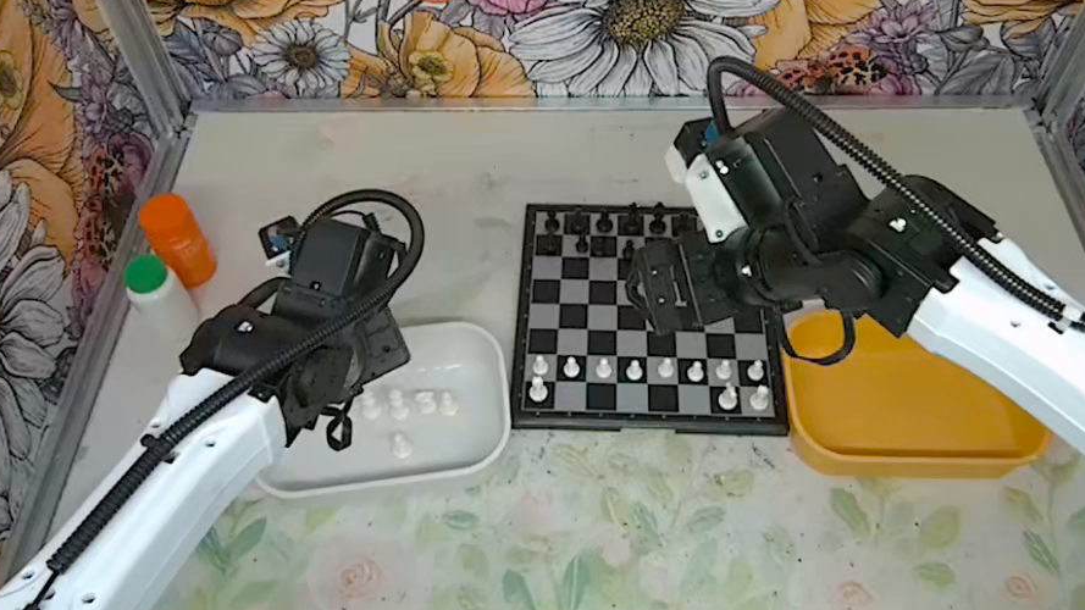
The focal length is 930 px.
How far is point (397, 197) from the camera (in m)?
0.71
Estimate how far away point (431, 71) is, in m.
1.26
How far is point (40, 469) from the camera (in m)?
0.96
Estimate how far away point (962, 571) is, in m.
0.85
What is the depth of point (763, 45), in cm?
123.0
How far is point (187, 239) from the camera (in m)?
1.01
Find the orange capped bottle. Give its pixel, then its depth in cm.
(170, 221), 98.7 cm
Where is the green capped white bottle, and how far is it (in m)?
(155, 305), 0.952 m
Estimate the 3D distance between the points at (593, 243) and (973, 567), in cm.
50.0
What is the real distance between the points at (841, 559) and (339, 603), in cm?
46.1
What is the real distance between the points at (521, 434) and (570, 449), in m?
0.05
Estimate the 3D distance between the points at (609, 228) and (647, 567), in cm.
38.4
